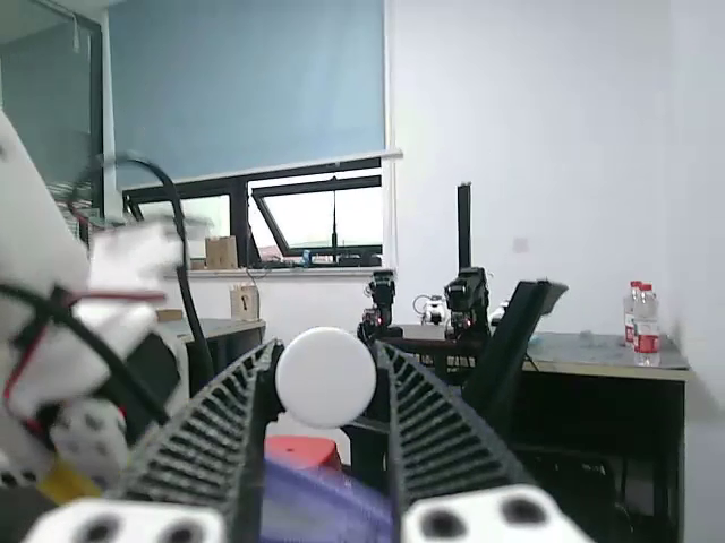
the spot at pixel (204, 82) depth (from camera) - 2.4 m
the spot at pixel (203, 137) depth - 2.4 m
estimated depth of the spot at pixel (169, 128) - 2.5 m
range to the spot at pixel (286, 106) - 2.2 m
